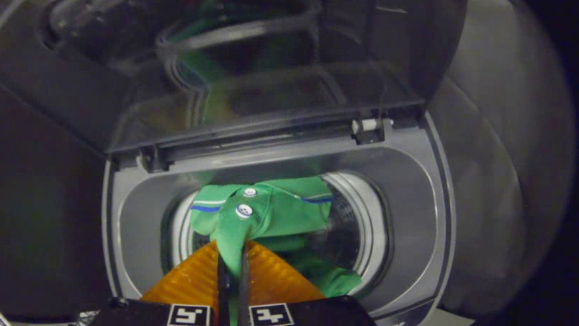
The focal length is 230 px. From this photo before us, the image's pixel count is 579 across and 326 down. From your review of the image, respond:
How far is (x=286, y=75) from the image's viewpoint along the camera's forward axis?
0.515 feet

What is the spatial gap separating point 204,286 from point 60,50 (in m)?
0.193

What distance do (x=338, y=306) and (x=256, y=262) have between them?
6.0 centimetres

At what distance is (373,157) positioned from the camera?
0.776ft

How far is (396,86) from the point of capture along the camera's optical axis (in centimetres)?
18.4

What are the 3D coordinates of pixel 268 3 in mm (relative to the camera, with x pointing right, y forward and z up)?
(-5, 98, 99)

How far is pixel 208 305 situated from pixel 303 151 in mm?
172

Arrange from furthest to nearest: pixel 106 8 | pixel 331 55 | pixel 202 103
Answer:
pixel 202 103
pixel 331 55
pixel 106 8

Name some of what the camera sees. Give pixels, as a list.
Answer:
- green polo shirt [276,216]
- grey top-loading washing machine [416,205]

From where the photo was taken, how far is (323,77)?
16.4 centimetres

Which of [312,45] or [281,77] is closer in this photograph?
[312,45]

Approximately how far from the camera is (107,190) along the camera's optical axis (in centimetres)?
20.7

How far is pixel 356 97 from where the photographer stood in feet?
0.628

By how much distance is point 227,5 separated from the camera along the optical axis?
94 millimetres

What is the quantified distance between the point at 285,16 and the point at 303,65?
4.7cm

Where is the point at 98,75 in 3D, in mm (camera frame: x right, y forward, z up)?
(-134, 113, 74)

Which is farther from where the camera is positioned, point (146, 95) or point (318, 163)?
point (318, 163)

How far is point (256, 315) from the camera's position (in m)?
0.071
